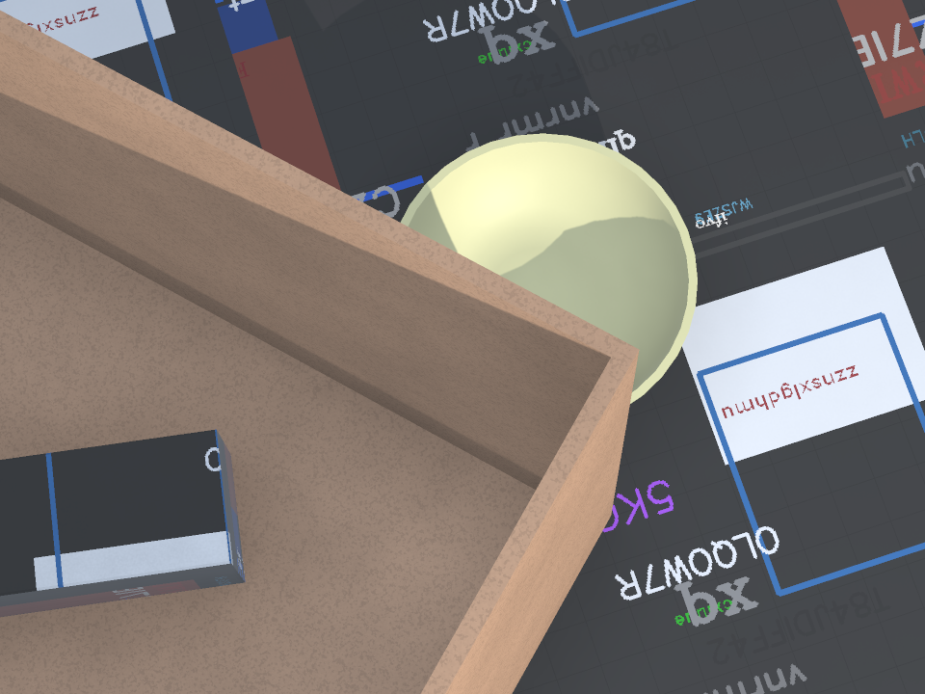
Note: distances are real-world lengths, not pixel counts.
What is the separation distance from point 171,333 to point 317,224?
0.208 meters

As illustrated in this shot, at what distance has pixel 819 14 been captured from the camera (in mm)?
851

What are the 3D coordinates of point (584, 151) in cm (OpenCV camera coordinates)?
(4.3, -6.8, 80.8)

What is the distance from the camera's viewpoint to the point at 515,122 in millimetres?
844

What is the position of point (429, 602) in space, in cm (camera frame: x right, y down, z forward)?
(-1.1, 8.8, 79.5)

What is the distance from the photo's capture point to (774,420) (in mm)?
811

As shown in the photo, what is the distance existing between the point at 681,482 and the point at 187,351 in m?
0.181

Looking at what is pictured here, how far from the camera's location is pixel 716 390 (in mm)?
815

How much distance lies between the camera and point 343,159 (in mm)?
842

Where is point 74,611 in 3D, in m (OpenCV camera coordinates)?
(-0.134, 0.091, 0.798)

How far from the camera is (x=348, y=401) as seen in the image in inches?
32.08

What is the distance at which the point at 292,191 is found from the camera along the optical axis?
610 millimetres

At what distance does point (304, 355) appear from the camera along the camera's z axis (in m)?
0.804

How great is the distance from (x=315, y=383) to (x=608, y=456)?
0.176m

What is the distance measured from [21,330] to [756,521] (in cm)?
26.9

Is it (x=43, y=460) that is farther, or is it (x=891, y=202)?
(x=891, y=202)

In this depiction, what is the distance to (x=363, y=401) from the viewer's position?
0.815 metres

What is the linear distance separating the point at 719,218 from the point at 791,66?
0.213 ft

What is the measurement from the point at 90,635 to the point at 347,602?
0.293 ft
